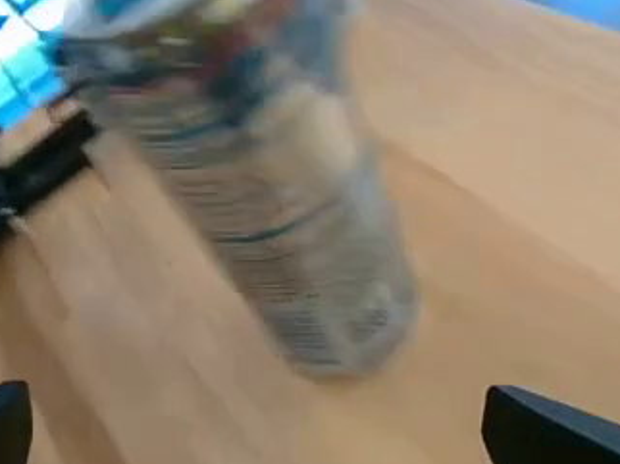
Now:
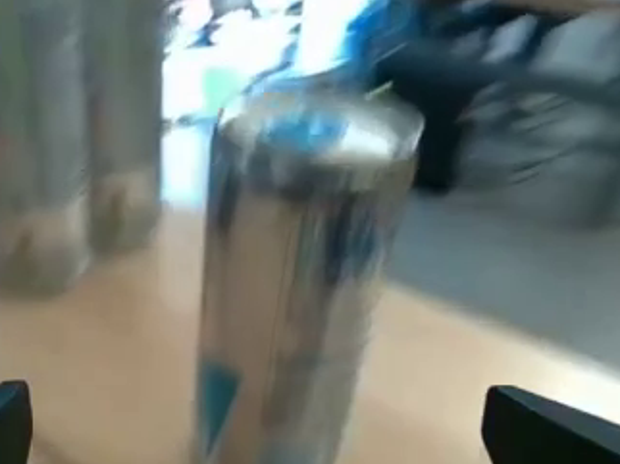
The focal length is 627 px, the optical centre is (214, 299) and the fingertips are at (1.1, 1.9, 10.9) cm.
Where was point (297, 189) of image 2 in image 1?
[140, 70]
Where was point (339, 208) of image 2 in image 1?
[216, 64]
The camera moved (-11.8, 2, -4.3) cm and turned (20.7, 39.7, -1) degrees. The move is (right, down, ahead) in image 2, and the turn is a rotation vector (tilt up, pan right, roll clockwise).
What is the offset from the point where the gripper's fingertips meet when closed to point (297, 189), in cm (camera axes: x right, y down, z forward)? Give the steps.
Same point in image 1: (140, 70)
Lens distortion: small
Corrected for the turn = (140, 70) rotated by (-20.7, -39.7, 1) degrees = (-412, 267)
Shift in x = -412 - 297 = -709 px
Pixels from centre = -412 - 214 = -626 px
Depth = (focal length · move right - pixels from centre · move ahead) / shift = (627 · (-11.8) - (-626) · (-4.3)) / (-709) = (-7398.6 - 2691.8) / (-709) = -10090.4 / (-709) = 14.2 cm
Right of the camera = (x - centre x) · depth / focal length = (297 - 214) · 14.2 / 627 = 1.9 cm
Down from the camera = (y - centre y) · depth / focal length = (189 - 299) · 14.2 / 627 = -2.5 cm
Offset = (right, down, depth) - fingertips = (1.9, -2.5, 14.2) - (1.1, 1.9, 10.9) = (0.8, -4.4, 3.3) cm
Between the fingers? no
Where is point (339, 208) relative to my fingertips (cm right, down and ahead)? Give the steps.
Same point in image 1: (216, 64)
Lens distortion: small
Corrected for the turn = (216, 64) rotated by (-20.7, -39.7, 1) degrees = (-284, 276)
Shift in x = -284 - 339 = -623 px
Pixels from centre = -284 - 214 = -498 px
Depth = (focal length · move right - pixels from centre · move ahead) / shift = (627 · (-11.8) - (-498) · (-4.3)) / (-623) = (-7398.6 - 2141.4) / (-623) = -9540 / (-623) = 15.3 cm
Right of the camera = (x - centre x) · depth / focal length = (339 - 214) · 15.3 / 627 = 3.1 cm
Down from the camera = (y - centre y) · depth / focal length = (208 - 299) · 15.3 / 627 = -2.2 cm
Offset = (right, down, depth) - fingertips = (3.1, -2.2, 15.3) - (1.1, 1.9, 10.9) = (2.0, -4.1, 4.4) cm
Between the fingers? no
